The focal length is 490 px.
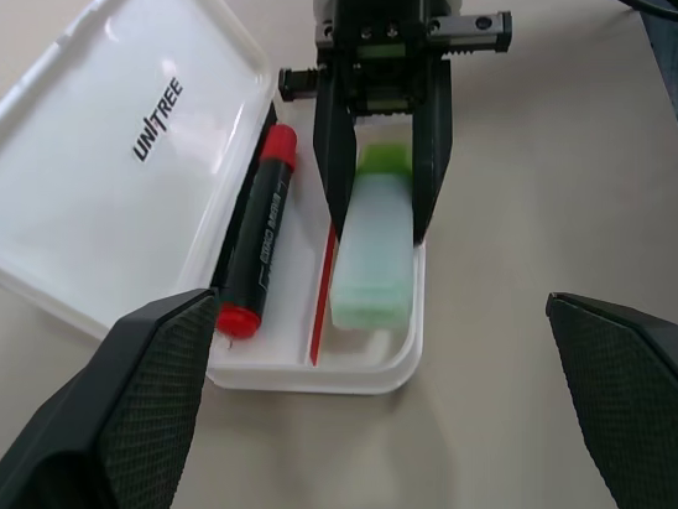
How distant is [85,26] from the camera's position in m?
0.19

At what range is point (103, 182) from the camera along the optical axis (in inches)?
6.96

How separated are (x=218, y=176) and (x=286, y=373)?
0.338 ft

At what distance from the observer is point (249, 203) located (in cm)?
21.9

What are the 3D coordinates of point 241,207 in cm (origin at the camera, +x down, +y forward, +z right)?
(-2.1, 22.0, -4.3)

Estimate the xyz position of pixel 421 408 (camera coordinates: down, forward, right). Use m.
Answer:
(0.054, 0.169, 0.029)

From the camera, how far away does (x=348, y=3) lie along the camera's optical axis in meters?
0.19

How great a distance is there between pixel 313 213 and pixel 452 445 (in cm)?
12.0

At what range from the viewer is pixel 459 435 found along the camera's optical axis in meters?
0.16

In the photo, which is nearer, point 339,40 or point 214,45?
point 339,40

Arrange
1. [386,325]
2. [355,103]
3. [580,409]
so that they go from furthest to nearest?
[355,103]
[386,325]
[580,409]

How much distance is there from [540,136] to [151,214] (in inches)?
7.17

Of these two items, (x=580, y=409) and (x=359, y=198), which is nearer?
(x=580, y=409)

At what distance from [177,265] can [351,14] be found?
0.12 meters

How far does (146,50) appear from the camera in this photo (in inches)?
8.29

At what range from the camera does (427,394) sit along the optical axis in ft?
0.56

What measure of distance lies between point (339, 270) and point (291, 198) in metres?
0.08

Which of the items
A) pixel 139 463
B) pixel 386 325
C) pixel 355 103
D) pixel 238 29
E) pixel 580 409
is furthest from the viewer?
pixel 238 29

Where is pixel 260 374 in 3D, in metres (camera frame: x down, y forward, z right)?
(0.044, 0.177, -0.029)

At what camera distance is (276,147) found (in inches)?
9.43

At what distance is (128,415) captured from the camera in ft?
0.20

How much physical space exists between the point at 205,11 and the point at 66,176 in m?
0.13

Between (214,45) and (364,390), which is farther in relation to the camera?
(214,45)
